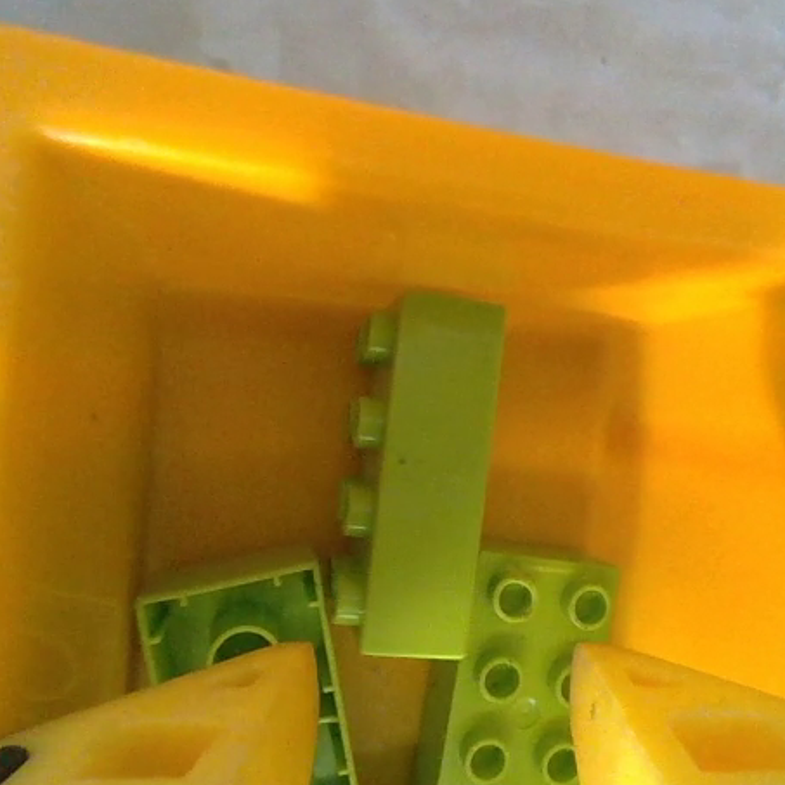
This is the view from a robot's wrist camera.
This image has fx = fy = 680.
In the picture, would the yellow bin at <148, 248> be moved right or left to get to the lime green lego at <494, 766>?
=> right
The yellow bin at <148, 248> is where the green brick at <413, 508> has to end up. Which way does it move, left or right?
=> left
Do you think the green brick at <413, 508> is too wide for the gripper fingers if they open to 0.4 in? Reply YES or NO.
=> YES
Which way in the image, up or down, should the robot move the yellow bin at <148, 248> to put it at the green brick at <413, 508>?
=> down
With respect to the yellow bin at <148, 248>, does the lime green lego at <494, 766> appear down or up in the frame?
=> down
